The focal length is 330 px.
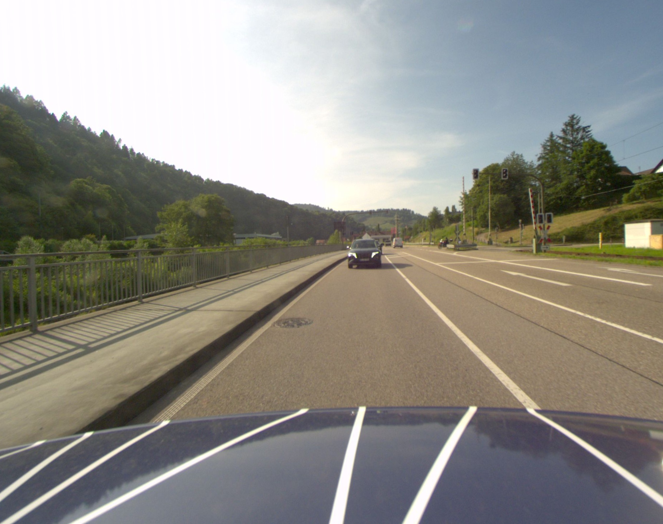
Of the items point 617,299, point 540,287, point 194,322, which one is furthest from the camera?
point 540,287

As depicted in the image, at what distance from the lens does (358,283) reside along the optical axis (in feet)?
41.0

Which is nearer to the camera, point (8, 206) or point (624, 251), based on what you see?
point (624, 251)

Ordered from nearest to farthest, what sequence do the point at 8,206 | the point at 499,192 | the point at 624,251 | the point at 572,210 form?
the point at 624,251 → the point at 572,210 → the point at 499,192 → the point at 8,206

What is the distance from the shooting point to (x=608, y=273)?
39.3 feet

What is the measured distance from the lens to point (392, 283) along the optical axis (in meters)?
12.6

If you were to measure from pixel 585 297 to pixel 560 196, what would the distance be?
2798 inches

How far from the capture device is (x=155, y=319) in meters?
7.01

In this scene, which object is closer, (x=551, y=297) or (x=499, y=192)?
(x=551, y=297)

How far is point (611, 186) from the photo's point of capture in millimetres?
58538

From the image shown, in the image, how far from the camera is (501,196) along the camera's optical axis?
69.0 meters

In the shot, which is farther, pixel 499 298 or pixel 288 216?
pixel 288 216

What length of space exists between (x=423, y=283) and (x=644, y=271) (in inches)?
357

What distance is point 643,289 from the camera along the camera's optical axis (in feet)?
28.2

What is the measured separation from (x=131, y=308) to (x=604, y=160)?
7922 cm

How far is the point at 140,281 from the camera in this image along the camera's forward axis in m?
8.09

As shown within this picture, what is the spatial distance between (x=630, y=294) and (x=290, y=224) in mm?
18668

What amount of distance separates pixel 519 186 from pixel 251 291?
3162 inches

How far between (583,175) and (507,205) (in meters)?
15.2

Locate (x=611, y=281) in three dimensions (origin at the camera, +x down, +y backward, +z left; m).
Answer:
(0.67, -10.15, -9.37)

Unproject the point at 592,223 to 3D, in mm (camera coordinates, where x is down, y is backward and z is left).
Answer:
(-6222, -49369, -42762)

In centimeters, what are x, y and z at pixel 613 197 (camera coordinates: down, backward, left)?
(-1282, -5979, -5662)

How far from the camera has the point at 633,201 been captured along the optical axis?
186 feet
